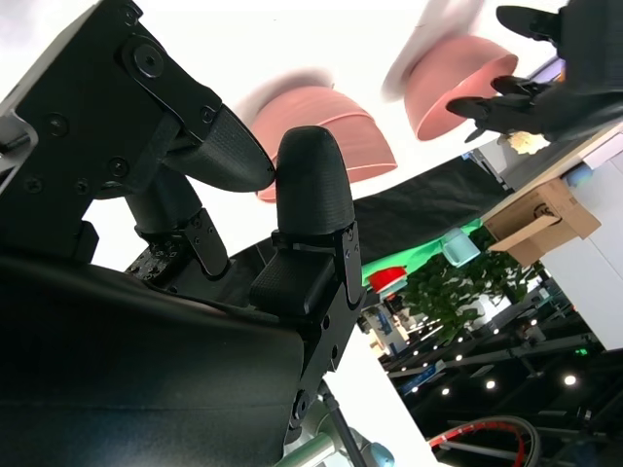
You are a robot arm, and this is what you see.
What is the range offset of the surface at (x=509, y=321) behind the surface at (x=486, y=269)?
Just about 118 centimetres.
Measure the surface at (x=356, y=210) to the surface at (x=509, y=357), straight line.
I get 472 centimetres.
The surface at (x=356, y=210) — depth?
Approximately 95 centimetres.
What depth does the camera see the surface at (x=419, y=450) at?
I'd say 193 centimetres.
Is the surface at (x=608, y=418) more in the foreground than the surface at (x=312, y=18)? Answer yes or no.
No
